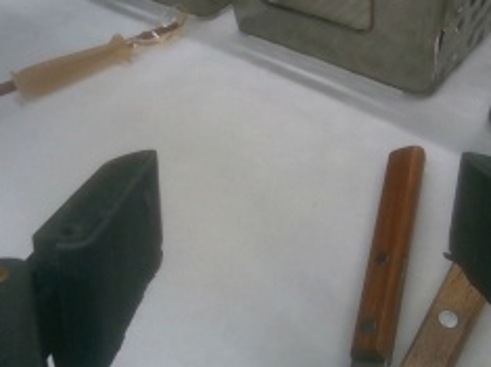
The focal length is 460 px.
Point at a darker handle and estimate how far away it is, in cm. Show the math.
Pixel: (387, 253)
Opposite edges: (371, 250), (406, 256)
Span in the image = √((406 - 371)² + (256 - 250)²) = 36 px
Physical span ≈ 1.3 cm
Distance = focal length × physical span / span in the image = 460 × 1.3 / 36 = 16.6 cm
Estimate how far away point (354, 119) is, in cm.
24.4
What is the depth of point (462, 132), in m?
0.225
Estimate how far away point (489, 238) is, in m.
0.085
